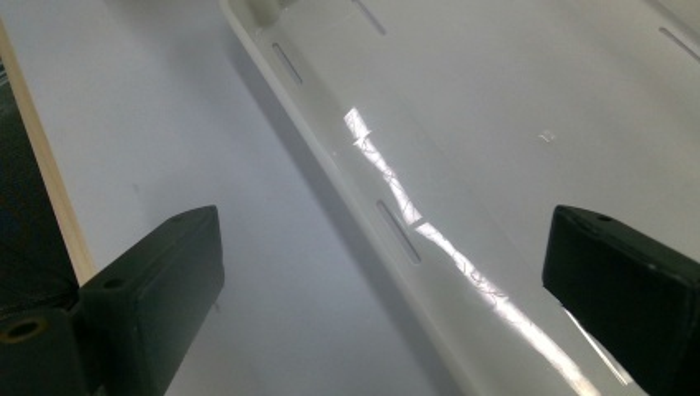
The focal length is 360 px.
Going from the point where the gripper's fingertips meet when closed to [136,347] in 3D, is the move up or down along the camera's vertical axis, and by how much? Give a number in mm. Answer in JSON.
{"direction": "down", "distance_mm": 18}

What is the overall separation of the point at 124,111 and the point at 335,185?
0.459 ft

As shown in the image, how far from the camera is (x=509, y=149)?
177mm

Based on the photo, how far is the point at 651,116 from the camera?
17.3 centimetres

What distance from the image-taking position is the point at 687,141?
16.7 cm

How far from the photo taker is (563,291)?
87 mm

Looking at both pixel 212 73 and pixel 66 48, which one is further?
pixel 66 48

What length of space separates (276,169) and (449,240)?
9.5 cm

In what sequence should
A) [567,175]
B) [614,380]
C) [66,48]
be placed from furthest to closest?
[66,48] → [567,175] → [614,380]

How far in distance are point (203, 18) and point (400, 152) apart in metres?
0.15

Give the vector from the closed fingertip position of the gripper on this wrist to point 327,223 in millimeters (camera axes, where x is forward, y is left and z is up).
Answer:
(65, 20, -6)

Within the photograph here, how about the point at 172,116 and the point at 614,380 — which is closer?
the point at 614,380

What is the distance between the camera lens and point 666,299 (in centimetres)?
6.2

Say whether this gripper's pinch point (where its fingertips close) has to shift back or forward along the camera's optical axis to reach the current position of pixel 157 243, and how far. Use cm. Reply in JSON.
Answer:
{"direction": "back", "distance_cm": 3.9}

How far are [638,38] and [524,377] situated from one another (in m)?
0.18

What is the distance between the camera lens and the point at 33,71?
0.23m

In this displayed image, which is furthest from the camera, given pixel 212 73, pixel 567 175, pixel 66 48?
pixel 66 48

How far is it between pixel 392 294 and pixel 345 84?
11.4cm

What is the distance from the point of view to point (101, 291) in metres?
0.06

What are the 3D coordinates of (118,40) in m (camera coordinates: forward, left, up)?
(0.231, 0.150, 0.102)

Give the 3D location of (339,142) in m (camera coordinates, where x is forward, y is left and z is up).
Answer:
(0.189, 0.005, 0.029)

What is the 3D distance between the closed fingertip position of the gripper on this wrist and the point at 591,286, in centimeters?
5.7

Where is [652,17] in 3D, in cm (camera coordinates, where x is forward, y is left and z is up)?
(18.7, -15.9, 9.4)

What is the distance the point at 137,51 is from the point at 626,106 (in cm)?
27.9

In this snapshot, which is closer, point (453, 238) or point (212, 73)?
point (453, 238)

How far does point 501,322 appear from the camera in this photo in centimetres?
15.6

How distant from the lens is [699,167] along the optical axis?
6.43 inches
